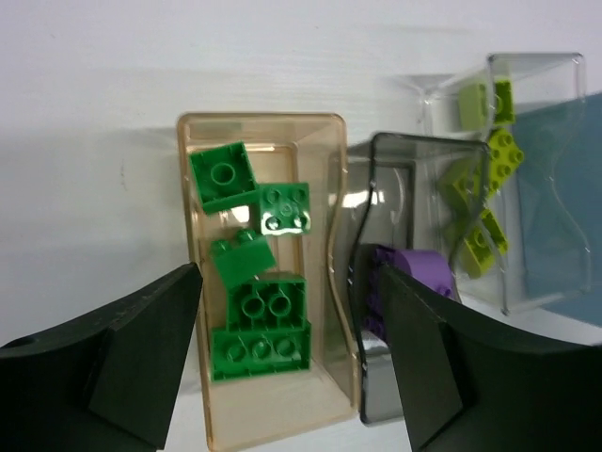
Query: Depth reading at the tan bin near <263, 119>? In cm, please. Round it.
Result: 17 cm
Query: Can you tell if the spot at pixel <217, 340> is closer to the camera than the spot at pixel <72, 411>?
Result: no
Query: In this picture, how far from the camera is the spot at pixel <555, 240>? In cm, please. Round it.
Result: 28 cm
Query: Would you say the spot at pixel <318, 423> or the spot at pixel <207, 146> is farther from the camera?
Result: the spot at pixel <207, 146>
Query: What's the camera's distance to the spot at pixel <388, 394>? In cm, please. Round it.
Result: 28 cm
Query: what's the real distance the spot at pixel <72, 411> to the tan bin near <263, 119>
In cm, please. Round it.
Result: 13 cm
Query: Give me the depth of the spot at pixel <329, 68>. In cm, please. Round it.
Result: 25 cm
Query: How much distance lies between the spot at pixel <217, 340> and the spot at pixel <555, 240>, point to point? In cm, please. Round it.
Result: 26 cm
